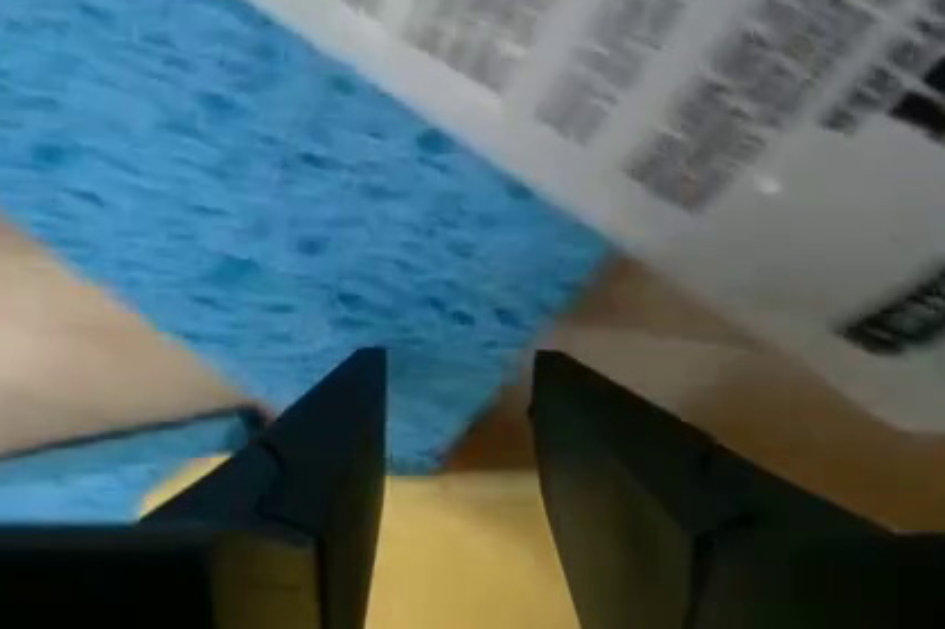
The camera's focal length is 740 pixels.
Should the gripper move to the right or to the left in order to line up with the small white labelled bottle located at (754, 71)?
Right.
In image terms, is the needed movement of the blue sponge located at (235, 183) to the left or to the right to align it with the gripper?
Right.
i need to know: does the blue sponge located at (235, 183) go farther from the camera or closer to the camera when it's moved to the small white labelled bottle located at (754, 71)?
Closer.
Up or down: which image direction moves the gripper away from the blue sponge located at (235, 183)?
Down.
